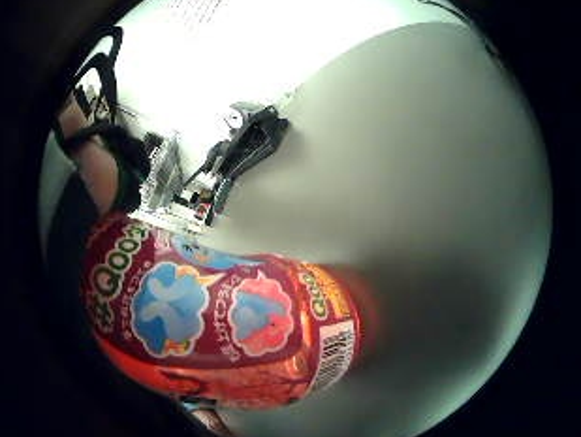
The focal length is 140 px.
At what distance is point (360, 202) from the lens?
76mm

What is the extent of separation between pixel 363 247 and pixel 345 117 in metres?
0.111

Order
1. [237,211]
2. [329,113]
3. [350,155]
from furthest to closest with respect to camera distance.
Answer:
1. [237,211]
2. [329,113]
3. [350,155]

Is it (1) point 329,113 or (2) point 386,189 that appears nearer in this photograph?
(2) point 386,189

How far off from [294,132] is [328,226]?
0.490 ft

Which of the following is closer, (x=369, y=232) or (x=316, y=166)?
(x=369, y=232)

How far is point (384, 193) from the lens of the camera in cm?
6.5

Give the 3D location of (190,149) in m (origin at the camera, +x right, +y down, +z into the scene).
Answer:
(-0.383, -0.257, 0.434)

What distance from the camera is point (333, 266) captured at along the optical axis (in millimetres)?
80

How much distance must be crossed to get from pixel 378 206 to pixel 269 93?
0.390 meters

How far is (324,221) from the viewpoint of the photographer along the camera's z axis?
0.309 feet

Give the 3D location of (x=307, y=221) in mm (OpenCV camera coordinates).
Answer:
(13, 2, 107)

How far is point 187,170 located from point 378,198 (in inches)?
28.56

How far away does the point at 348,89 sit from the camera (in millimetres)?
108

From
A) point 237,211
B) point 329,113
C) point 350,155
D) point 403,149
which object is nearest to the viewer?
point 403,149

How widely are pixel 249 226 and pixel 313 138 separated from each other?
13.7cm

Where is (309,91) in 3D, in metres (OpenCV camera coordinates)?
(0.031, -0.218, 0.187)

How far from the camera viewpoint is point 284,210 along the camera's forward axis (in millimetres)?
137

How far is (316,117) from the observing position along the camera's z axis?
14.0 centimetres

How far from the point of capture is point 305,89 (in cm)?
20.6

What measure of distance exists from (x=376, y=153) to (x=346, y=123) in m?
0.049

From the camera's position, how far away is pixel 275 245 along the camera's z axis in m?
0.132

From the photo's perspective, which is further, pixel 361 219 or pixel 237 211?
pixel 237 211
